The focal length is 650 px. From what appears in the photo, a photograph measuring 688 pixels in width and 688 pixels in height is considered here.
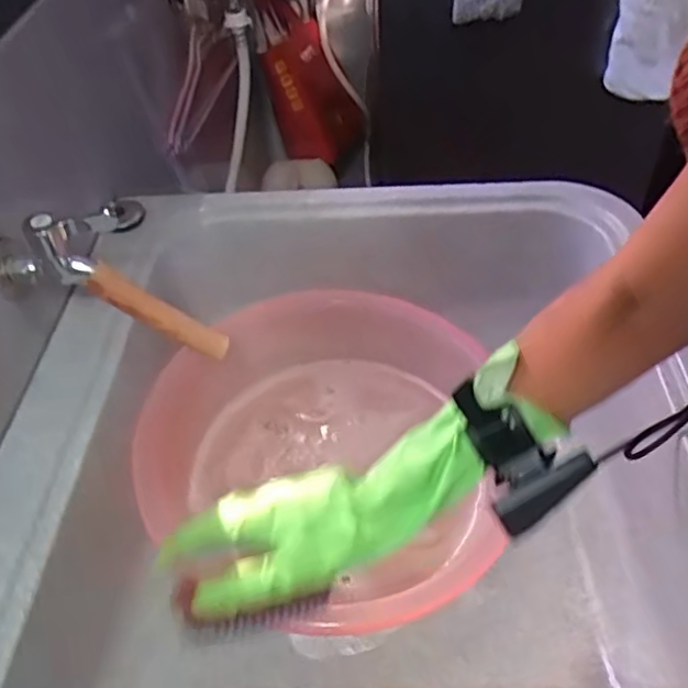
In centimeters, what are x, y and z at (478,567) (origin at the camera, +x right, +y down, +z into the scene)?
(10.4, 17.3, 50.4)

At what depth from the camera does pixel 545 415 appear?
1.296ft

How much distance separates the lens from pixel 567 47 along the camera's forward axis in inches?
56.81

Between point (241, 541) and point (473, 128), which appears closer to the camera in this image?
point (241, 541)

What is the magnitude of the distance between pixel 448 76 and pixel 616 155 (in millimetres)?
638

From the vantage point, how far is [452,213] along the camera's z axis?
70.0 centimetres

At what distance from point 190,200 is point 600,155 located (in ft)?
4.376

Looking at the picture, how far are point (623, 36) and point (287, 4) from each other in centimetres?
98.9

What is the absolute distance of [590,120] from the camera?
5.359 feet

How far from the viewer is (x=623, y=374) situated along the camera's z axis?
381 millimetres

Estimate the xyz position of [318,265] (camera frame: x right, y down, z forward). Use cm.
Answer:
(-2.8, -8.6, 71.6)

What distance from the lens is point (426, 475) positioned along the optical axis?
0.398m

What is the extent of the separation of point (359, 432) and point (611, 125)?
1.345 metres

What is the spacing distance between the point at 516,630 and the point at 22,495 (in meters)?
0.430

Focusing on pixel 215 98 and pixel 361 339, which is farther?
pixel 215 98

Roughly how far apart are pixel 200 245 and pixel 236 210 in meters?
0.055

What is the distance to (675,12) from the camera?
109.2cm

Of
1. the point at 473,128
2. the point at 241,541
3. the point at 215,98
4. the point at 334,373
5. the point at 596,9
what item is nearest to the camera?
the point at 241,541

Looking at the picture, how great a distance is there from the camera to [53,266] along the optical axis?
508mm

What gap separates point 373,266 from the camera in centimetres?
72.2

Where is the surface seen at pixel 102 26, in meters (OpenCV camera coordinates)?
(-0.349, -0.459, 0.943)

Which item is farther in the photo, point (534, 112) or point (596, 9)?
point (534, 112)

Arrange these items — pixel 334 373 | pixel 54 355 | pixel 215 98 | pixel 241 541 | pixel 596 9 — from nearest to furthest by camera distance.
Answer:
pixel 241 541 < pixel 54 355 < pixel 334 373 < pixel 215 98 < pixel 596 9
